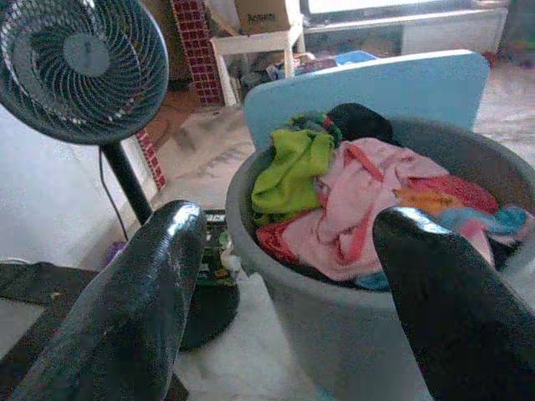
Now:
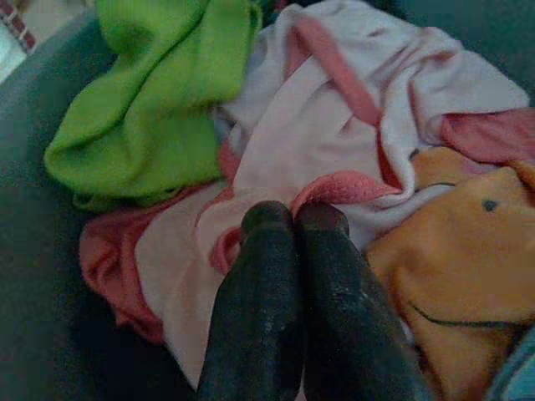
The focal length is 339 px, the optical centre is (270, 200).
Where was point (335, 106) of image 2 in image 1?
[365, 175]
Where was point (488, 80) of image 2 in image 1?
[430, 166]
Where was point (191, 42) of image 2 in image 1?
[307, 154]
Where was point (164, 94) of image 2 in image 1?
[298, 173]
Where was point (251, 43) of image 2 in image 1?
[330, 155]
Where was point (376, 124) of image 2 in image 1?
[381, 181]
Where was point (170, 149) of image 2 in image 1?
[298, 194]
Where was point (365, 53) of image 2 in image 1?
[376, 157]
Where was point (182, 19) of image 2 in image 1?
[304, 147]
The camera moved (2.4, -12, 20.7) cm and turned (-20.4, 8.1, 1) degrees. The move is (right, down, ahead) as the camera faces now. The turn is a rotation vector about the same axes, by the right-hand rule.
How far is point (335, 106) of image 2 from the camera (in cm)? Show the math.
Same point in image 1: (365, 175)
Lens distortion: small
With the camera's turn undone = (365, 175) rotated by (20.4, -8.1, -1) degrees = (319, 46)
Parallax in y = 46 - 106 = -60 px
Pixels from centre = 46 - 200 = -154 px
Depth = (focal length × move down - pixels from centre × move ahead) / parallax = (339 × (-12) - (-154) × 20.7) / (-60) = (-4068 - (-3187.8)) / (-60) = -880.2 / (-60) = 14.7 cm
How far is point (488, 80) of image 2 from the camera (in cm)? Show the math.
Same point in image 1: (430, 166)
Lens distortion: small
With the camera's turn undone = (430, 166) rotated by (20.4, -8.1, -1) degrees = (386, 37)
Parallax in x = 386 - 488 = -102 px
Pixels from centre = 386 - 270 = 116 px
Depth = (focal length × move right - pixels from centre × move ahead) / parallax = (339 × 2.4 - 116 × 20.7) / (-102) = (813.6 - 2401.2) / (-102) = -1587.6 / (-102) = 15.6 cm
